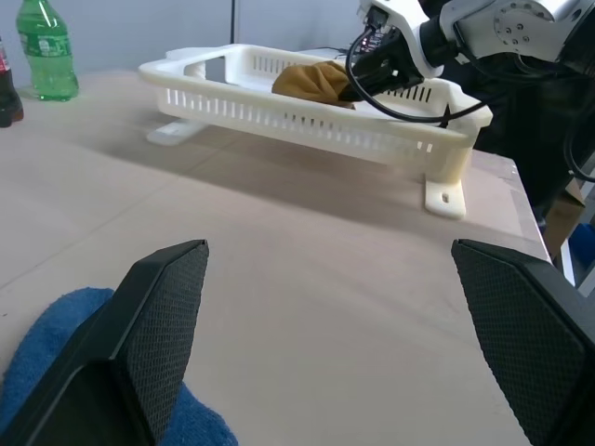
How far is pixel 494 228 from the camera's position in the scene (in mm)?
384

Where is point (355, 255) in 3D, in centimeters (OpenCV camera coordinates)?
(5.0, 2.7, 32.0)

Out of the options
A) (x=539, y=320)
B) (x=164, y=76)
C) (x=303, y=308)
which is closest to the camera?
(x=539, y=320)

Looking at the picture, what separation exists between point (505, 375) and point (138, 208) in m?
0.34

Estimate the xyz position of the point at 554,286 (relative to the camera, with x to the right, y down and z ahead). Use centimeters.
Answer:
(4.7, 1.1, 6.7)

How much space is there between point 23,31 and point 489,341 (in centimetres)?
66.8

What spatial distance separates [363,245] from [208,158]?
0.23 meters

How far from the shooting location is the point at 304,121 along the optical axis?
360mm

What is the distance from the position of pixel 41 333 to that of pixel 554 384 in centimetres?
24.5

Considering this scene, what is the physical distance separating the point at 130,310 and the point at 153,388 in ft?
0.05

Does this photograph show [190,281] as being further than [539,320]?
Yes

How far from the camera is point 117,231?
0.32 m

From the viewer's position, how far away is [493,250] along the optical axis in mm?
85

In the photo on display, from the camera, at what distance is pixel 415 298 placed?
27.9cm

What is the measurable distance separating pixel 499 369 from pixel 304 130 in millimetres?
320

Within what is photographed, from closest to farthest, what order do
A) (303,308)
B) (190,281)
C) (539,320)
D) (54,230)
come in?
(539,320)
(190,281)
(303,308)
(54,230)

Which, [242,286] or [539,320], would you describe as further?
[242,286]

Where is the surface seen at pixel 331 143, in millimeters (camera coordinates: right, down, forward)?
(33, -83, 371)

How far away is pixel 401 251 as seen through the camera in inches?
13.08

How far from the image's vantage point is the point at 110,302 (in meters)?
0.07

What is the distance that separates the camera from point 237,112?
0.38m

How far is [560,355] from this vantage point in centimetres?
6.1

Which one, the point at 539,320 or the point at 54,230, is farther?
the point at 54,230
